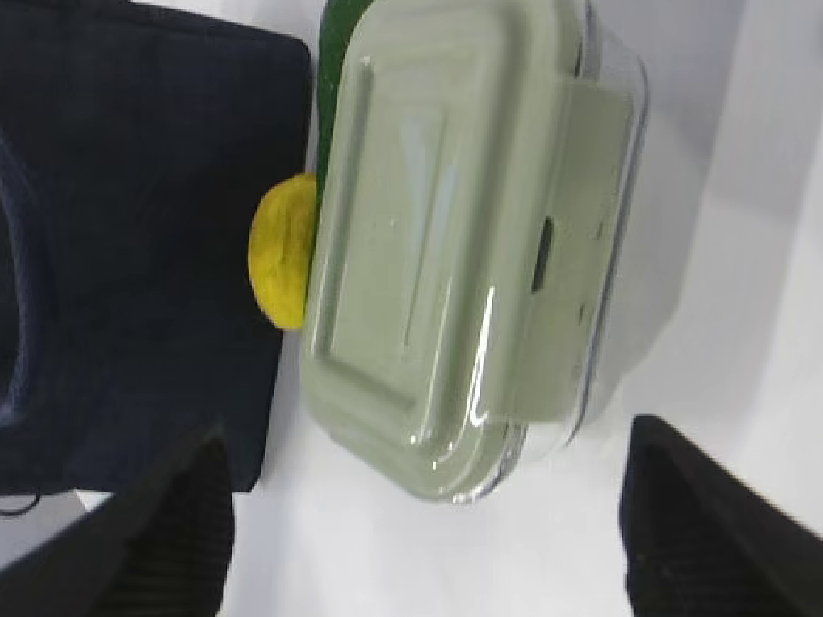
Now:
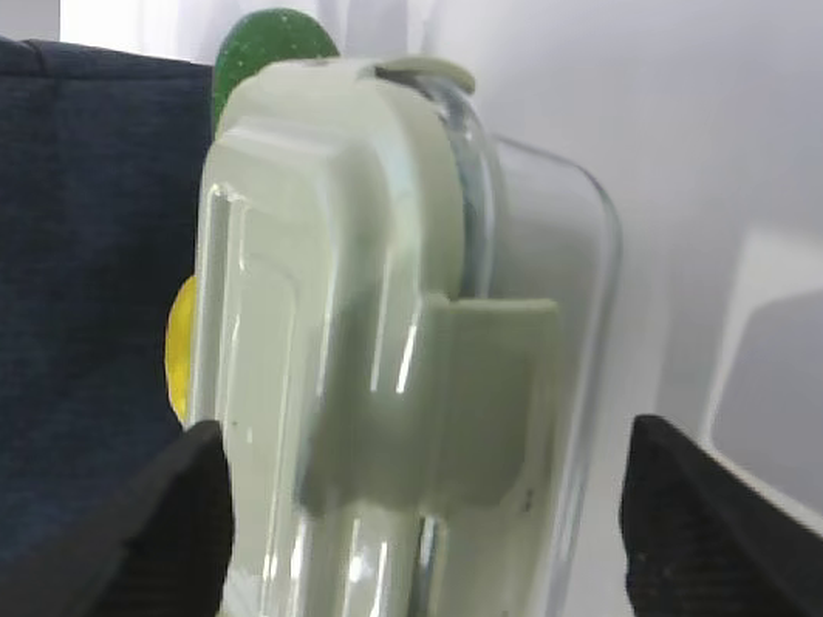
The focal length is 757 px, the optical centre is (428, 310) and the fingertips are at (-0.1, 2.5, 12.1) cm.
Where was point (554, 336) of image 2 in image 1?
[624, 117]
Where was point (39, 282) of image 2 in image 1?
[147, 188]
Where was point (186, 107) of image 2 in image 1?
[259, 62]
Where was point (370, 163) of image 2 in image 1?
[517, 4]
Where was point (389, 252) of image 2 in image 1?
[532, 51]
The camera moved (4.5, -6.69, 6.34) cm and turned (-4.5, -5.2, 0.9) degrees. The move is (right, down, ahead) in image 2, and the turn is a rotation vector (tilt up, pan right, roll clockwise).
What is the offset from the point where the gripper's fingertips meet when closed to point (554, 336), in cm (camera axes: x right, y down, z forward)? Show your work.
Same point in image 1: (624, 117)
Lens distortion: small
Corrected for the turn = (624, 117) rotated by (4.5, 5.2, -0.9) degrees = (701, 42)
Parallax in y = 42 - 336 = -294 px
Pixels from centre = 42 - 310 = -268 px
Depth = (focal length * move down - pixels from centre * move ahead) / parallax = (757 * (-6.69) - (-268) * 6.34) / (-294) = (-5064.33 - (-1699.12)) / (-294) = -3365.21 / (-294) = 11.4 cm
Right of the camera = (x - centre x) * depth / focal length = (554 - 428) * 11.4 / 757 = 1.9 cm
Down from the camera = (y - centre y) * depth / focal length = (336 - 310) * 11.4 / 757 = 0.4 cm
Offset = (right, down, depth) - fingertips = (1.9, 0.4, 11.4) - (-0.1, 2.5, 12.1) = (2.0, -2.1, -0.7) cm
Would closing now pinch that exact spot? no
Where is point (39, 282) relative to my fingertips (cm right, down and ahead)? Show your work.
Same point in image 1: (147, 188)
Lens distortion: small
Corrected for the turn = (147, 188) rotated by (4.5, 5.2, -0.9) degrees = (217, 134)
Parallax in x = 217 - 39 = 178 px
Pixels from centre = 217 - 428 = -211 px
Depth = (focal length * move right - pixels from centre * move ahead) / parallax = (757 * 4.5 - (-211) * 6.34) / 178 = (3406.5 - (-1337.74)) / 178 = 4744.24 / 178 = 26.7 cm
Right of the camera = (x - centre x) * depth / focal length = (39 - 428) * 26.7 / 757 = -13.7 cm
Down from the camera = (y - centre y) * depth / focal length = (282 - 310) * 26.7 / 757 = -1.0 cm
Offset = (right, down, depth) - fingertips = (-13.7, -1.0, 26.7) - (-0.1, 2.5, 12.1) = (-13.6, -3.5, 14.6) cm
Would closing now pinch that exact spot? no
